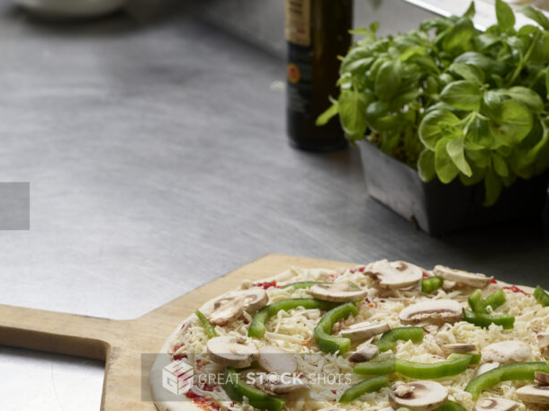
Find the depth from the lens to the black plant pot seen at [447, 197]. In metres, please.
1.274 metres
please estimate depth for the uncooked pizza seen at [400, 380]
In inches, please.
41.7 inches
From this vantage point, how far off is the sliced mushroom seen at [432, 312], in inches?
43.8 inches
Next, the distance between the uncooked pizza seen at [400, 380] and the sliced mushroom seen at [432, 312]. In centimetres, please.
7.7 centimetres
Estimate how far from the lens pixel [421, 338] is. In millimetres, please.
1089 millimetres
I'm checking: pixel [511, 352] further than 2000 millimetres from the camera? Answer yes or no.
no
